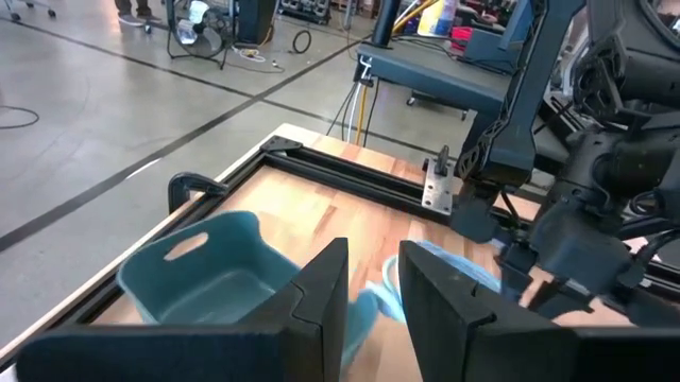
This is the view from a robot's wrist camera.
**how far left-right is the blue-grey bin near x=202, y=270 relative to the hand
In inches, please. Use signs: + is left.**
+6.3

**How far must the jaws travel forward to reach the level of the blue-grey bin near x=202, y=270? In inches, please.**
8.6

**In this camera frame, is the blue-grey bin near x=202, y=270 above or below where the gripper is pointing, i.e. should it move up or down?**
down

